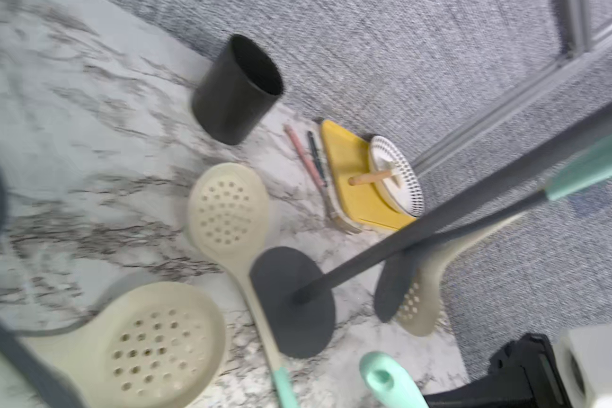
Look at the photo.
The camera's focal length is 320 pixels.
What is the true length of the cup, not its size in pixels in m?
0.121 metres
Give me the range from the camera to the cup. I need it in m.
0.362 metres
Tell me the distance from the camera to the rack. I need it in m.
0.278 metres
